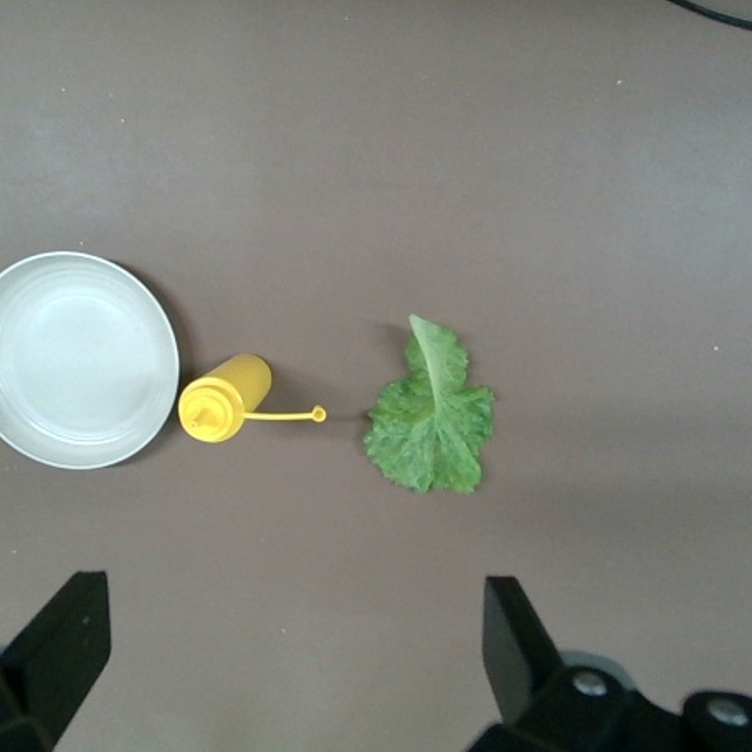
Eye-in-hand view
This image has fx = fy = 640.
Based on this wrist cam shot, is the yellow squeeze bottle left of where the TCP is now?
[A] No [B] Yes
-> [B]
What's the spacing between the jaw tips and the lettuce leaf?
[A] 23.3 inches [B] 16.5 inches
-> [B]
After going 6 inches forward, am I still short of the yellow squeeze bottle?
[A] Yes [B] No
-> [A]
